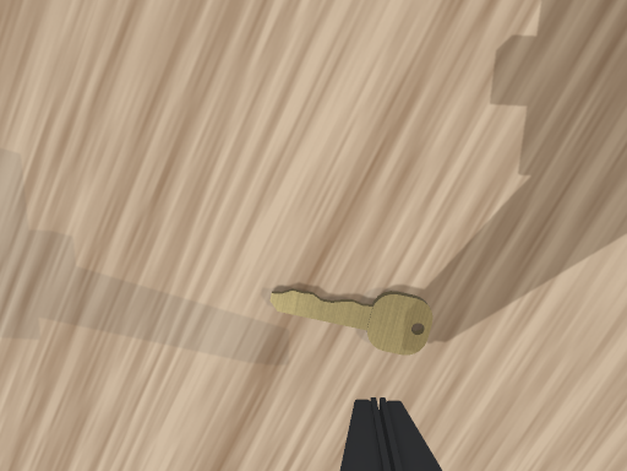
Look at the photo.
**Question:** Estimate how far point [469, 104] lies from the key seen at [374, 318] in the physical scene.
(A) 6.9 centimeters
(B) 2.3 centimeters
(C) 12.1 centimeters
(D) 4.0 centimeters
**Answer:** A

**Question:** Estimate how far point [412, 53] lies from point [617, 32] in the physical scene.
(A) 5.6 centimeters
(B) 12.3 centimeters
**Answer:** A

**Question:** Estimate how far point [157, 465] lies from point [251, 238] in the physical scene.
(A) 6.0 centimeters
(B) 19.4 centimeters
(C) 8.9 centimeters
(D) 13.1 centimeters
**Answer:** C

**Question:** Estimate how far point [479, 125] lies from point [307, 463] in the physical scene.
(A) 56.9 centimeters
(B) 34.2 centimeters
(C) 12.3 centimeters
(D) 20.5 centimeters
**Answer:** C

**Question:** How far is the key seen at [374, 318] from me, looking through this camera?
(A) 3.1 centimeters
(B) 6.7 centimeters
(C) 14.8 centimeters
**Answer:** C

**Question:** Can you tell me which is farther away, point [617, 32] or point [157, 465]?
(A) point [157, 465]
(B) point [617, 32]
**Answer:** A

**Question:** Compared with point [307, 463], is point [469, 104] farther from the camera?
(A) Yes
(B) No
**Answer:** B

